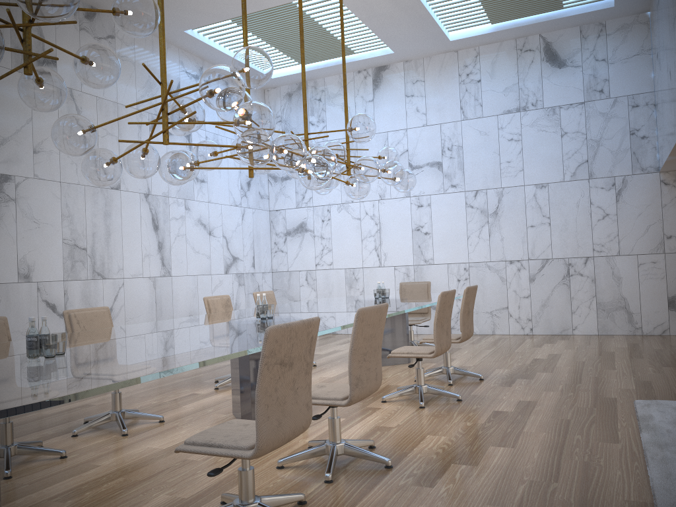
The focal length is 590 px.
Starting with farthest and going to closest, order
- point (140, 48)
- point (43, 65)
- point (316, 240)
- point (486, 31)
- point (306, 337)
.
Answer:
point (316, 240), point (486, 31), point (140, 48), point (43, 65), point (306, 337)

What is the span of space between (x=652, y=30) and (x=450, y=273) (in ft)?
16.0

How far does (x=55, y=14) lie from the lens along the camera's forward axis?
8.43 ft

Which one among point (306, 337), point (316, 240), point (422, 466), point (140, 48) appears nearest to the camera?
point (306, 337)

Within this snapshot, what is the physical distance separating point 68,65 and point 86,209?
6.15 feet

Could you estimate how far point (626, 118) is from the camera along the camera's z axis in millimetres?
9187

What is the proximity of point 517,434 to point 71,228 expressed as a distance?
600 centimetres

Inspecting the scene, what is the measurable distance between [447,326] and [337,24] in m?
5.89

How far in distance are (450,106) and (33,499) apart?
29.2 ft

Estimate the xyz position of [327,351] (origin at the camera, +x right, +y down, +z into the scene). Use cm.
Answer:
(-17, 149, 889)

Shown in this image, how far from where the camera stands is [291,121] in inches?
462

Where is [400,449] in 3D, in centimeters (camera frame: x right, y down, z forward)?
(42, 132, 392)

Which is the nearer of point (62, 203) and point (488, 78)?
point (62, 203)

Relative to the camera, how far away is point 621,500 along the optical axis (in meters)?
2.94

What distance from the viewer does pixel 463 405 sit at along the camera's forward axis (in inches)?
201

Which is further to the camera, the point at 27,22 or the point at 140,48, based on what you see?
the point at 140,48

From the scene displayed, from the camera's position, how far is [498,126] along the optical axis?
10.0 meters

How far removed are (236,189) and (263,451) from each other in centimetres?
874

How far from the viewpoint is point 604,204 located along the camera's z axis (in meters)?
9.31

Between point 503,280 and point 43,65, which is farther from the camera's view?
point 503,280

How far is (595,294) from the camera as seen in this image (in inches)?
369

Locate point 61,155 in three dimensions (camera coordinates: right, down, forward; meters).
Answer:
(-3.51, -1.25, 7.44)

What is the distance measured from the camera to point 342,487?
3.29 metres
